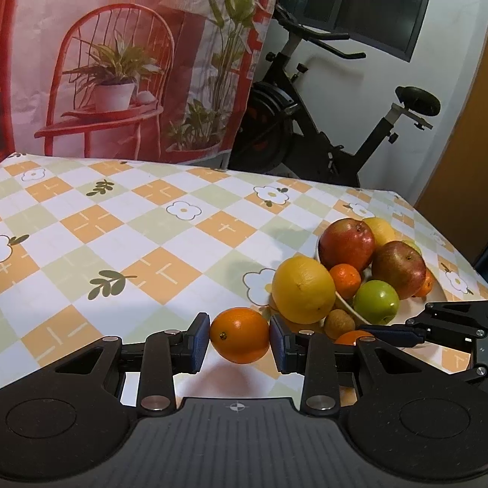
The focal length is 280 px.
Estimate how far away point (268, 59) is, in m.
1.110
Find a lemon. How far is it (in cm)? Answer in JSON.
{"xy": [303, 288], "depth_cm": 21.1}
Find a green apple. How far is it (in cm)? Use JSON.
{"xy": [375, 302], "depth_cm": 23.1}
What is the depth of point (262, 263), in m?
0.295
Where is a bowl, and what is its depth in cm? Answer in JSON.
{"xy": [411, 307], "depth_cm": 28.9}
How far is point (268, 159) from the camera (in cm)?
135.9
